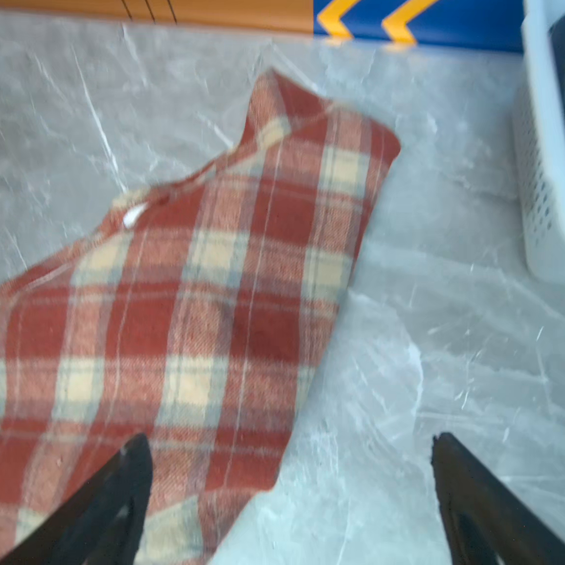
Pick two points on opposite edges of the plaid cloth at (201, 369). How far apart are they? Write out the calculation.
Actual size: about 27.3 cm
Endpoints: (100, 225), (276, 476)
Apparent size = sqrt((276 - 100)^2 + (476 - 225)^2) = 307 px
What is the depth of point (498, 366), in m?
0.268
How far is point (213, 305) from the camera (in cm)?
24.8
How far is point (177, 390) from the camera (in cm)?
23.8
